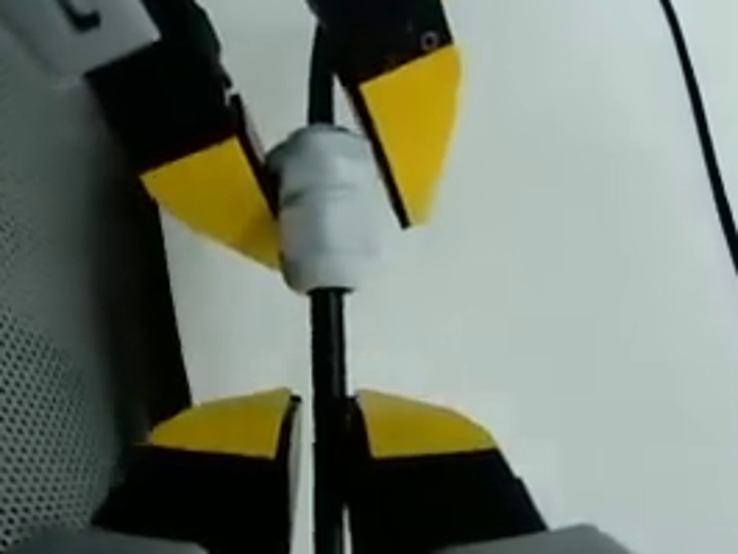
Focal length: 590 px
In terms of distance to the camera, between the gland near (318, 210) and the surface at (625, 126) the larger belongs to the surface at (625, 126).
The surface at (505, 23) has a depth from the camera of 13in.
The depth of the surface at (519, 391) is 10in.
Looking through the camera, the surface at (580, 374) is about 10in away.
